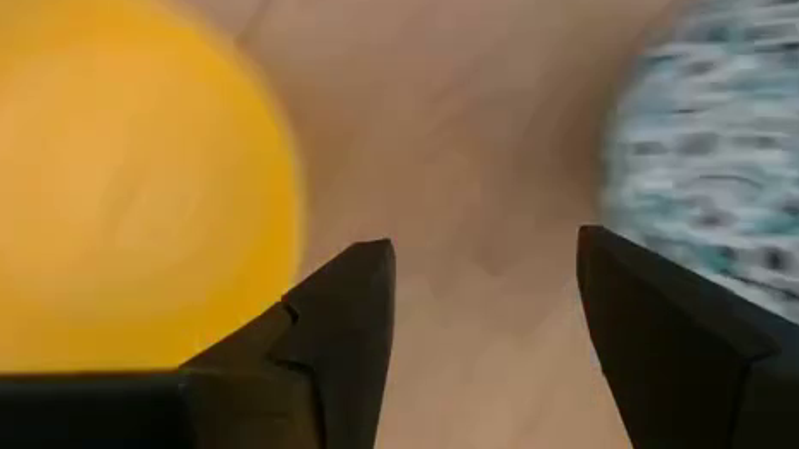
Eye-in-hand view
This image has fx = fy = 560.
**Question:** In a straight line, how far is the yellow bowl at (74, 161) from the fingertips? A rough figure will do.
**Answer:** It's 15 cm.

